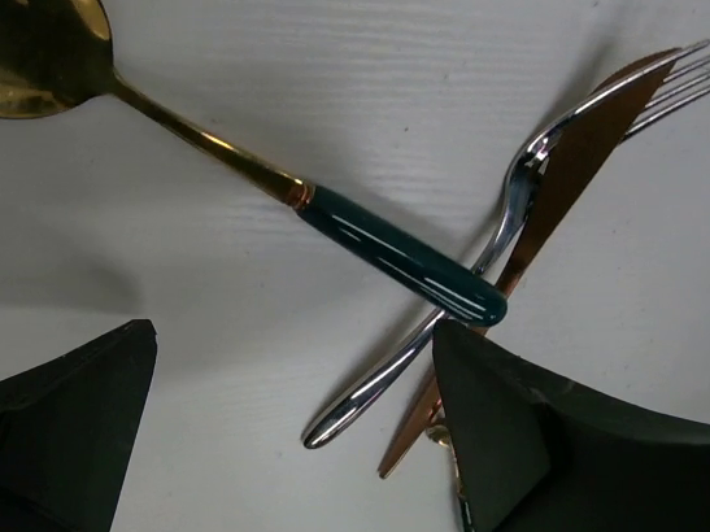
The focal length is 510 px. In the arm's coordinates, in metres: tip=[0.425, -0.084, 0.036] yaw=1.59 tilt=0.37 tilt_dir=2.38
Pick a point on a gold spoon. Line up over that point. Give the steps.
Gold spoon: at (1, 36)
Where the gripper would land: (276, 291)
Offset right in the image: about -0.053 m
Offset up in the image: about 0.080 m
Image right, in the arm's axes = (cos(yaw), sin(yaw)) = (cos(1.59), sin(1.59)) = (-0.019, 1.000)
Image up, in the arm's axes = (-sin(yaw), cos(yaw)) = (-1.000, -0.019)
Move = offset right * image right + offset up * image up = -0.053 * (-0.019, 1.000) + 0.080 * (-1.000, -0.019) = (-0.079, -0.055) m
Target = tip + move = (0.425, -0.084) + (-0.079, -0.055) = (0.346, -0.139) m
Distance to move = sqrt((-0.079)^2 + (-0.055)^2) = 0.096 m
Lined up to begin with (within 0.02 m)? 0.096 >= 0.02, so no
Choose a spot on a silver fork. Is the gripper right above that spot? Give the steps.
Silver fork: at (688, 82)
Where the gripper would land: (276, 291)
Offset right in the image: about 0.132 m
Offset up in the image: about 0.057 m
Image right, in the arm's axes = (cos(yaw), sin(yaw)) = (cos(1.59), sin(1.59)) = (-0.019, 1.000)
Image up, in the arm's axes = (-sin(yaw), cos(yaw)) = (-1.000, -0.019)
Move = offset right * image right + offset up * image up = 0.132 * (-0.019, 1.000) + 0.057 * (-1.000, -0.019) = (-0.060, 0.131) m
Target = tip + move = (0.425, -0.084) + (-0.060, 0.131) = (0.365, 0.047) m
Distance to move = sqrt((-0.060)^2 + 0.131^2) = 0.144 m
Lined up (within 0.02 m)? 0.144 >= 0.02, so no
